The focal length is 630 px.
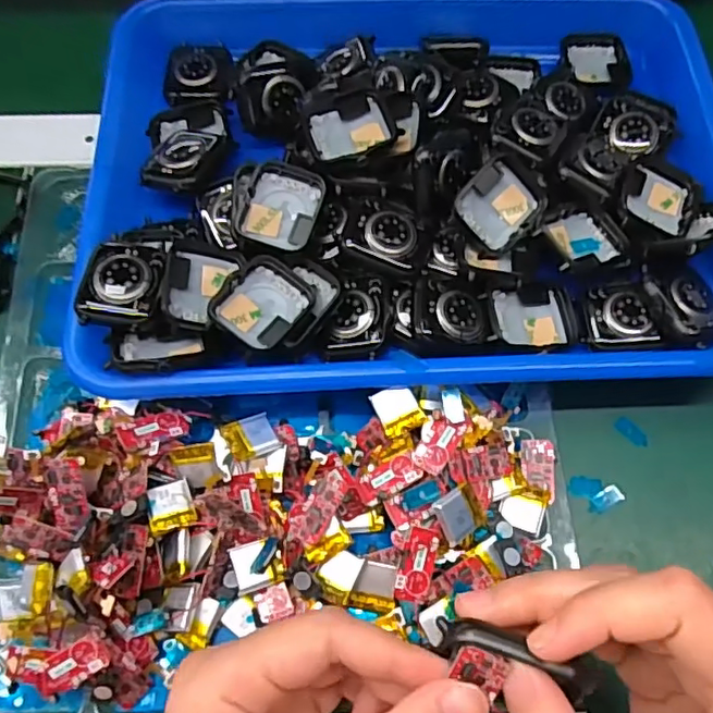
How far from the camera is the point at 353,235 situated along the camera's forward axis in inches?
11.70

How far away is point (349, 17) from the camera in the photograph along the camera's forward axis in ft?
1.289

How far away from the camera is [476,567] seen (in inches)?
10.06

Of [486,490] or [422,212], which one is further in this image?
[422,212]

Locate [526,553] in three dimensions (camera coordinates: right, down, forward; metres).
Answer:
(0.072, 0.083, 0.263)

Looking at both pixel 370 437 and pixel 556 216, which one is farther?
pixel 556 216

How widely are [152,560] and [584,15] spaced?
387 mm

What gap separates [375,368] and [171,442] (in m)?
0.095

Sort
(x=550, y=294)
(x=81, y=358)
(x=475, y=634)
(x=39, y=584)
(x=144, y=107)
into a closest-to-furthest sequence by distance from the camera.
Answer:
(x=475, y=634)
(x=39, y=584)
(x=81, y=358)
(x=550, y=294)
(x=144, y=107)

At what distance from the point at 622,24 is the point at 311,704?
399mm

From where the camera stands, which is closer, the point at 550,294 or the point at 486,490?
the point at 486,490

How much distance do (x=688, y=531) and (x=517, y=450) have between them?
0.276ft

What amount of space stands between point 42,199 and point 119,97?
7.0cm

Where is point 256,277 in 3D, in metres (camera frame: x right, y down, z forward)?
(-0.046, -0.037, 0.292)

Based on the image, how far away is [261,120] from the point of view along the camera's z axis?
336 mm

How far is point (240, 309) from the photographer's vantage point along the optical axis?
0.937 feet

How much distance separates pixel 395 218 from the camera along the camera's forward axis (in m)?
0.300

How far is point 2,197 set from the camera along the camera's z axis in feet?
1.196

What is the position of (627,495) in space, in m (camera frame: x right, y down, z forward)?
(0.124, 0.064, 0.284)

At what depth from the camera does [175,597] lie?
0.255m

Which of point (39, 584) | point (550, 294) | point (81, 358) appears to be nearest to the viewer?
point (39, 584)

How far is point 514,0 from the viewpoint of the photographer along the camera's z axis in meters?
0.391

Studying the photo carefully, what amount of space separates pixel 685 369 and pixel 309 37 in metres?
0.290
